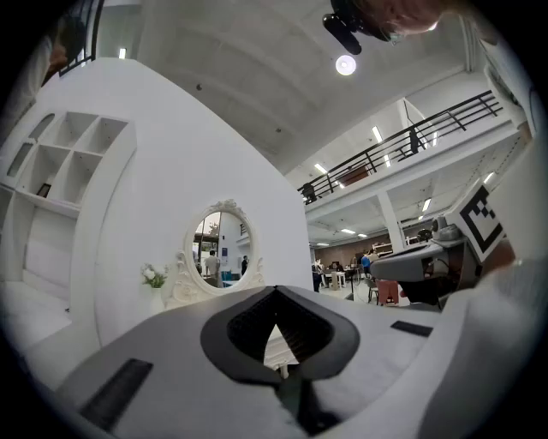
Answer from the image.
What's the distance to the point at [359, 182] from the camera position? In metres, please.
2.72
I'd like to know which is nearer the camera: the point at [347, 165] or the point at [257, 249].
point at [257, 249]
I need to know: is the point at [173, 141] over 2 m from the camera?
No.
